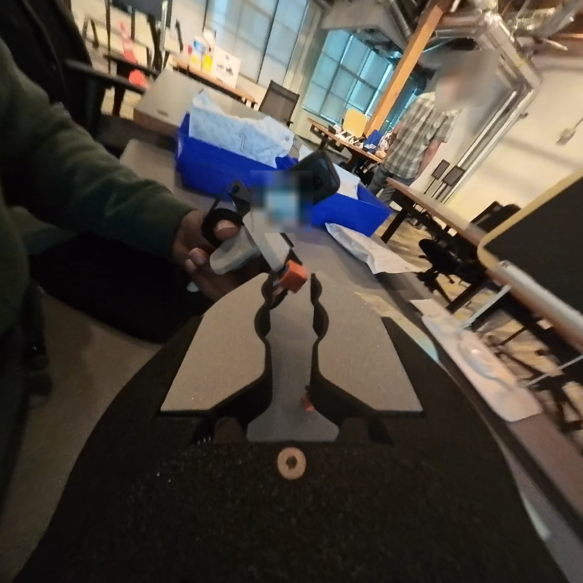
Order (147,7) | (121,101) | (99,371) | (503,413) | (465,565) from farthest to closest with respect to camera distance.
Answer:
(147,7) → (121,101) → (503,413) → (99,371) → (465,565)

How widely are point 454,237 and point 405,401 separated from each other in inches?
81.35

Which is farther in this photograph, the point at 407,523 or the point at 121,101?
the point at 121,101

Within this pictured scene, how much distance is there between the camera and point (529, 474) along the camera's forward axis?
1.085ft

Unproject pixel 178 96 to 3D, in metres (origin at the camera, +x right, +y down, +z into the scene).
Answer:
(-0.426, -0.734, 0.919)

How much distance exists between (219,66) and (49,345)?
3087 mm

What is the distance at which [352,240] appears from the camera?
0.606m

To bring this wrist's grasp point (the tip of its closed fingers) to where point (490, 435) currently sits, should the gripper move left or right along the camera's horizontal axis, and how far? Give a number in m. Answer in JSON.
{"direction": "right", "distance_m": 0.047}

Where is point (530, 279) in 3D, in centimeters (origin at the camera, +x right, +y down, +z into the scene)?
(40.4, -2.0, 41.3)

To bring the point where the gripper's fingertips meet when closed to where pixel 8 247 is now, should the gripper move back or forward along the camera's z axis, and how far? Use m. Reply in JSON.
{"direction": "forward", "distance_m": 0.033}

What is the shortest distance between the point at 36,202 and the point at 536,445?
0.759 metres

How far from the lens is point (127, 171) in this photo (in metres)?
0.299

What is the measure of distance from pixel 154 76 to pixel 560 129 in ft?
17.181

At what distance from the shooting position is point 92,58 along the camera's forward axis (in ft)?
10.555

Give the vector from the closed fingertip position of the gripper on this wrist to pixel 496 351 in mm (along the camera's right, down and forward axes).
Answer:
(1870, 560, 2093)

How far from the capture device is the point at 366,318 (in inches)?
3.69

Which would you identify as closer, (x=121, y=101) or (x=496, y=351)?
(x=121, y=101)

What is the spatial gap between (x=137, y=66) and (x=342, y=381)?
5.774 feet

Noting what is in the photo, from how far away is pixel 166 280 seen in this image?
293 mm

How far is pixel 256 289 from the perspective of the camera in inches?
4.39

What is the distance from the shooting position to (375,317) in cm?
9.4

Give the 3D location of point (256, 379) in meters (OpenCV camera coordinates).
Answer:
(-0.010, 0.025, 0.071)

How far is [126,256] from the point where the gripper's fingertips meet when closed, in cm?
25.3

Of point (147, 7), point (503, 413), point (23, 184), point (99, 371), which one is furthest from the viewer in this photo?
point (147, 7)

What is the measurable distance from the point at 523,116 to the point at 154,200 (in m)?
5.932

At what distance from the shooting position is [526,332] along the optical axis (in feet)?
9.740

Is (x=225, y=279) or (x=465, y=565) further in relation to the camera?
(x=225, y=279)
